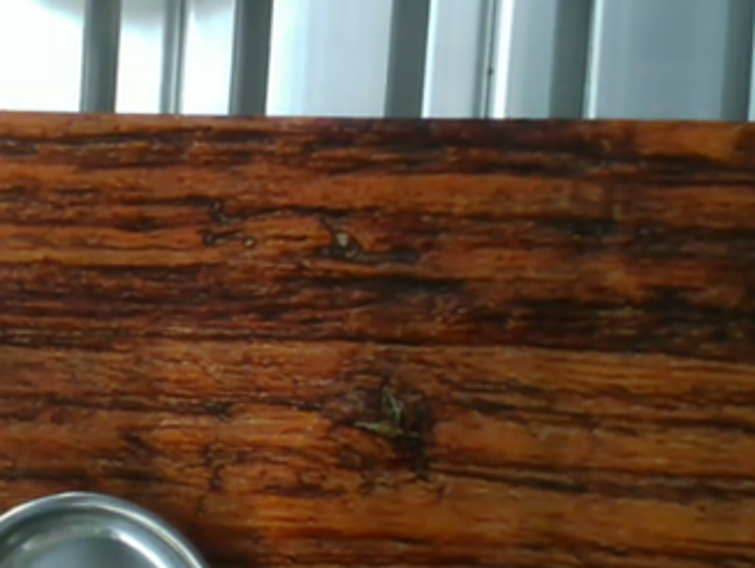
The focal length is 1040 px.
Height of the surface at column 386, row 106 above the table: 0 mm
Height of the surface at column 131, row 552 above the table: 20 mm
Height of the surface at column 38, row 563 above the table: 20 mm
